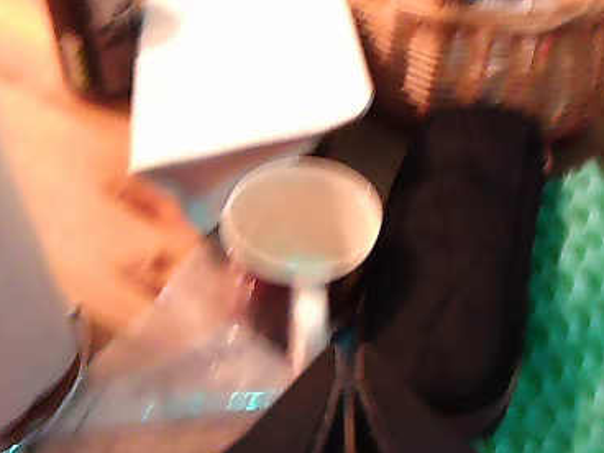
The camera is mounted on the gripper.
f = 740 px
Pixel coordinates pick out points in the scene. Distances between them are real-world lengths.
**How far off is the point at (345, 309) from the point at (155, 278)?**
135mm.

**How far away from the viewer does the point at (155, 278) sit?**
464mm.

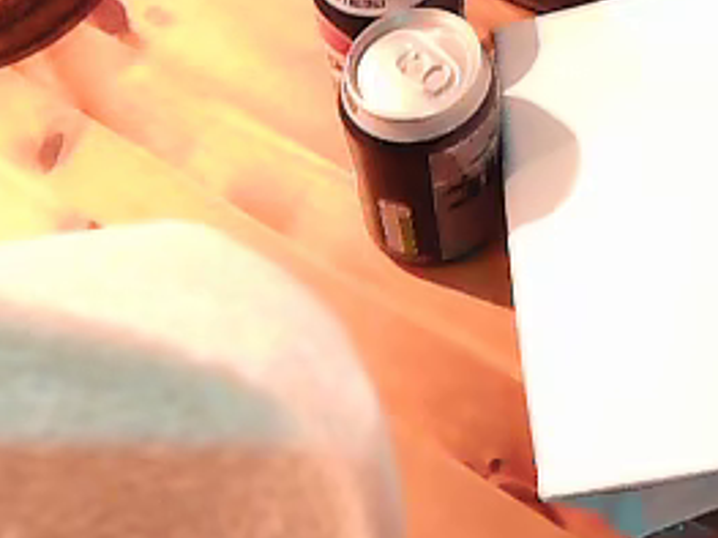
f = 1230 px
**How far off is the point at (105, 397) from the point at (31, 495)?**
11mm.

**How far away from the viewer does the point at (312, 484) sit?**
104mm.

